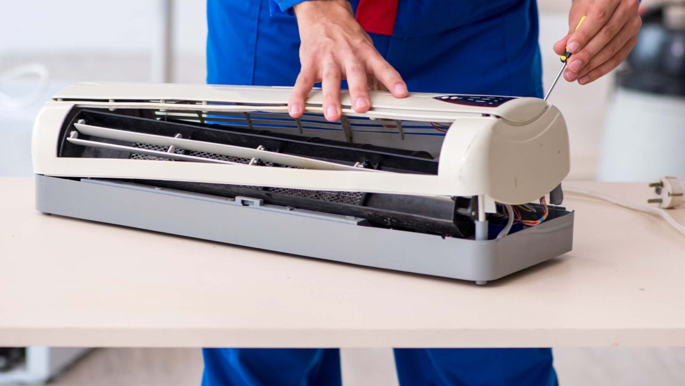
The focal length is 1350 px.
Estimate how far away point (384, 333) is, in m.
1.455
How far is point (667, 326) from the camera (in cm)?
147.0
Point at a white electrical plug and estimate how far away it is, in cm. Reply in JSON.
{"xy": [678, 194], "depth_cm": 180.0}
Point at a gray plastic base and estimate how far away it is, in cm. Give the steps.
Position in the image: (303, 231)
Endpoints: (39, 197), (566, 250)
Size in pixels = √((566 - 39)² + (250 - 197)²) = 530 px
Real size ≈ 63.5 cm
Depth = focal length · real size / size in pixels = 1350 · 63.5 / 530 = 161.7 cm
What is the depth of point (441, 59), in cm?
193.8
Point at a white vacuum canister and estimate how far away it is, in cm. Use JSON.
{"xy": [684, 101], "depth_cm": 337.9}
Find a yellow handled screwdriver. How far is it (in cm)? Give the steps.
Position in the image: (564, 62)
Endpoints: (547, 99), (585, 14)
Size in pixels = √((585 - 547)² + (99 - 14)²) = 93 px
Real size ≈ 12.1 cm
Depth = focal length · real size / size in pixels = 1350 · 12.1 / 93 = 175.6 cm
